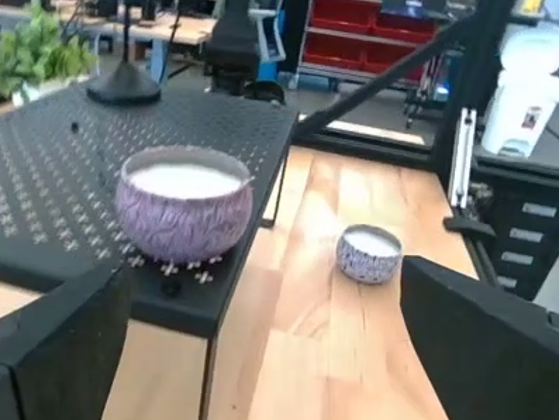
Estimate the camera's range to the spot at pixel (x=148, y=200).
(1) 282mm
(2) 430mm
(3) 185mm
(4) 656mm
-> (3) 185mm
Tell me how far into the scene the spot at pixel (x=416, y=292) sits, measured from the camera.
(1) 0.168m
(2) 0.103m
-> (2) 0.103m
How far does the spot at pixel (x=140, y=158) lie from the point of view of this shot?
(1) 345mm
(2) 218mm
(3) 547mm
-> (2) 218mm
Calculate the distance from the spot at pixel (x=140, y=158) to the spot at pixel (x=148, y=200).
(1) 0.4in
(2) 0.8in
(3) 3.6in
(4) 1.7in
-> (4) 1.7in
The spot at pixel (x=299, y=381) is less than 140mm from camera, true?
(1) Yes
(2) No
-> (2) No
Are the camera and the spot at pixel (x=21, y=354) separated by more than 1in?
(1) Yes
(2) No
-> (1) Yes
